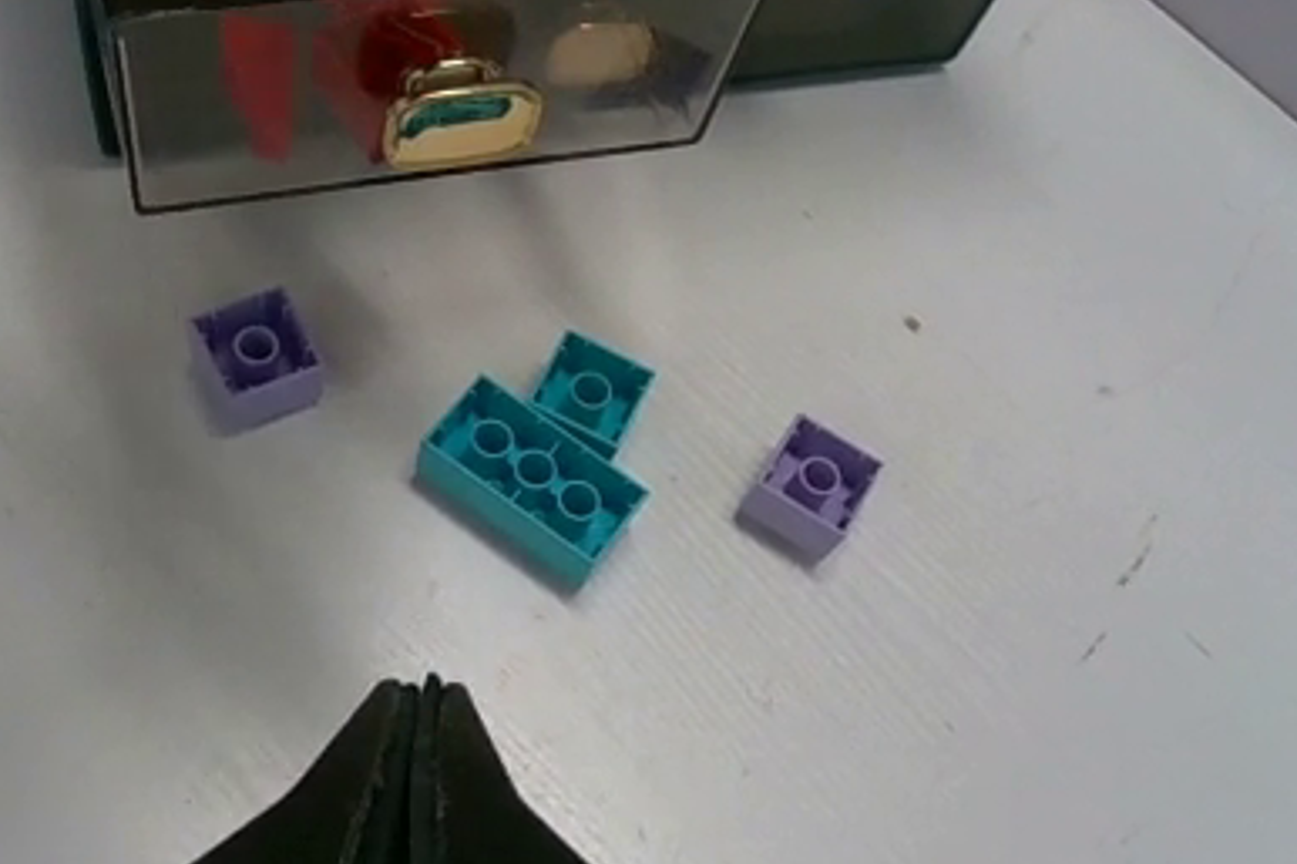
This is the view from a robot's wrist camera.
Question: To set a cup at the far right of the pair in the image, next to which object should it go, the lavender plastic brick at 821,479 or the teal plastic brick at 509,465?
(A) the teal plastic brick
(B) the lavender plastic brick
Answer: (B)

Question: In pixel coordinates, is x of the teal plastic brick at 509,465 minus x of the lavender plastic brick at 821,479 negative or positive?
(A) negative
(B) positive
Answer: (A)

